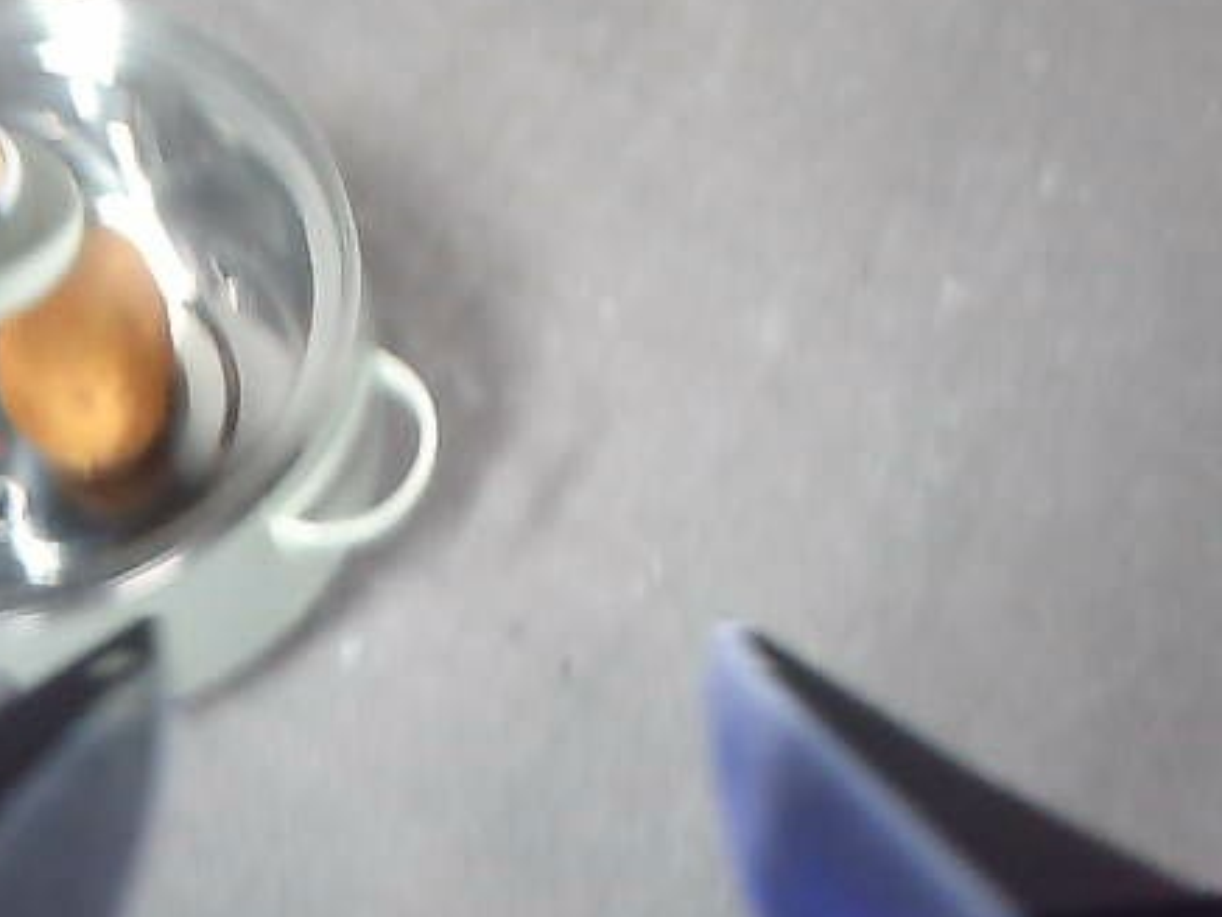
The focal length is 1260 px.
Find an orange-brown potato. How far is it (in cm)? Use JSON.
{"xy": [79, 364], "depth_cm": 44.6}
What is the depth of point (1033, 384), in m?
0.561
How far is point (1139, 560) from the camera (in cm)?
52.4
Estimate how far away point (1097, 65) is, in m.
0.641
